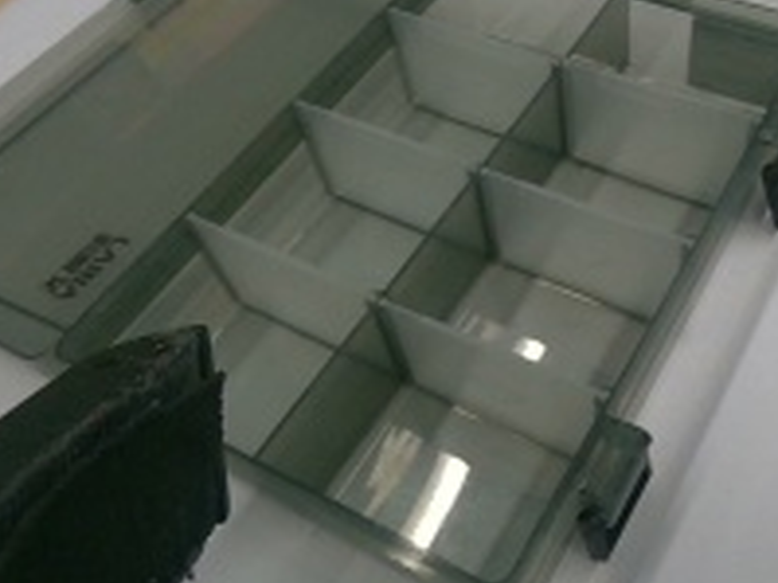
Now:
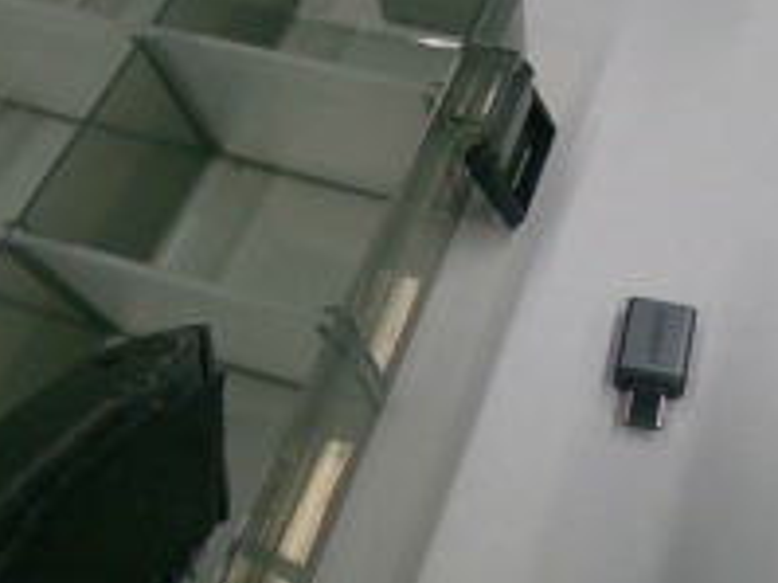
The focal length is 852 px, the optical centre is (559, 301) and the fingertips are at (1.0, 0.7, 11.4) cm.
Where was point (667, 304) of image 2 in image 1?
out of view
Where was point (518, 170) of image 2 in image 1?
out of view
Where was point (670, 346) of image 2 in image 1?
out of view
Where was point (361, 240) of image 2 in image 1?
[669, 225]
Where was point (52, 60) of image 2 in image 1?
[470, 77]
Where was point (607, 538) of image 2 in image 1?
out of view
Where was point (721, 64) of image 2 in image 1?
out of view
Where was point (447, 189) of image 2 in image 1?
[741, 190]
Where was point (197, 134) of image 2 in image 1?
[561, 141]
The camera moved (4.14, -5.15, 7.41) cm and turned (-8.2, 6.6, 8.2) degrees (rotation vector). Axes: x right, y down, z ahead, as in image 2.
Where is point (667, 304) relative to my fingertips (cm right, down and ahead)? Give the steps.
In image 1: out of view, so can't triangulate
Depth by eye ≈ 17.6 cm
Right of the camera = (x - centre x) · depth / focal length = (667 - 559) · 17.6 / 852 = 2.2 cm
Down from the camera = (y - centre y) · depth / focal length = (304 - 301) · 17.6 / 852 = 0.1 cm
From the fingertips = (right, down, depth) - fingertips = (2.2, 0.1, 17.6) - (1.0, 0.7, 11.4) = (1.2, -0.6, 6.2) cm
Would closing now pinch that exact spot? no
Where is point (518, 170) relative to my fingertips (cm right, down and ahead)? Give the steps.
In image 1: out of view, so can't triangulate
Depth by eye ≈ 18.9 cm
Right of the camera = (x - centre x) · depth / focal length = (518 - 559) · 18.9 / 852 = -0.9 cm
Down from the camera = (y - centre y) · depth / focal length = (170 - 301) · 18.9 / 852 = -2.9 cm
From the fingertips = (right, down, depth) - fingertips = (-0.9, -2.9, 18.9) - (1.0, 0.7, 11.4) = (-1.9, -3.6, 7.5) cm
Would closing now pinch that exact spot? no
